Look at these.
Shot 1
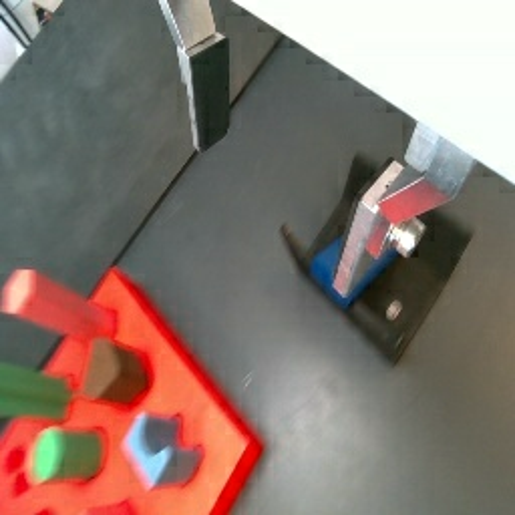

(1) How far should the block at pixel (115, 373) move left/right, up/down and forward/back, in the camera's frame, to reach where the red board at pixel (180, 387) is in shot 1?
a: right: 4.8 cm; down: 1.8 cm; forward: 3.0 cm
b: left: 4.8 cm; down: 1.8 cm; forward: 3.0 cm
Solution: a
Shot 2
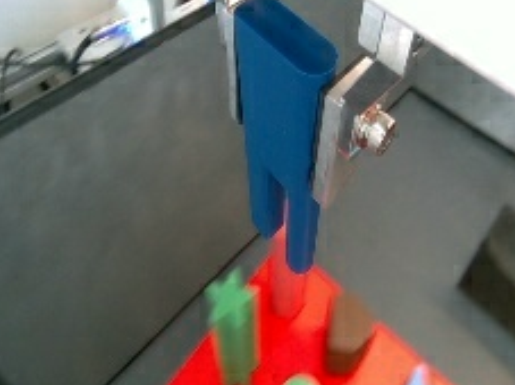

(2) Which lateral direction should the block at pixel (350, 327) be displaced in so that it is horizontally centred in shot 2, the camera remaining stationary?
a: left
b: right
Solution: a
